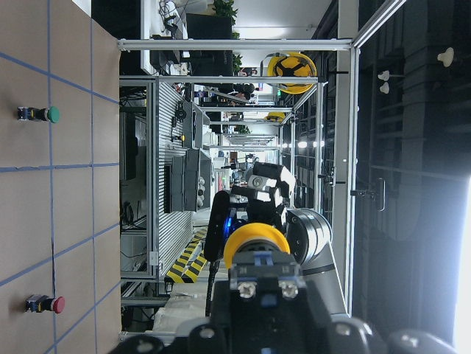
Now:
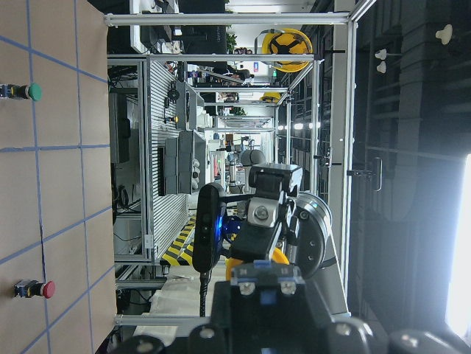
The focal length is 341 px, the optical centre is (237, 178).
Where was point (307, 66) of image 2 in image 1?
[311, 88]
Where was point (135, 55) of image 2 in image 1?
[144, 77]
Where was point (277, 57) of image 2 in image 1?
[282, 80]
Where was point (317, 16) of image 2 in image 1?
[321, 43]
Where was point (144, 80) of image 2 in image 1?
[153, 100]
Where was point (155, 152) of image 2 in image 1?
[162, 170]
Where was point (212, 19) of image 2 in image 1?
[219, 45]
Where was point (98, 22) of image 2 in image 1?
[111, 47]
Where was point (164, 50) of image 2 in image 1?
[172, 71]
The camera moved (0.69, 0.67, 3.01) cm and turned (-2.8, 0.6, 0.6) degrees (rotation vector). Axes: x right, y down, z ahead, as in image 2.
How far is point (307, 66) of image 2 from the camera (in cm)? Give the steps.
Same point in image 1: (311, 88)
Lens distortion: small
With the camera's turn undone = (311, 88) rotated by (2.8, -0.6, -0.6) degrees = (307, 69)
Disparity in y = 69 − 66 = 3 px, too small to triangulate
Depth ≈ 187.8 cm
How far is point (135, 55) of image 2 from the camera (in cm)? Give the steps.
Same point in image 1: (144, 77)
Lens distortion: small
With the camera's turn undone = (144, 77) rotated by (2.8, -0.6, -0.6) degrees = (137, 59)
Disparity in y = 59 − 55 = 4 px, too small to triangulate
Depth ≈ 186.9 cm
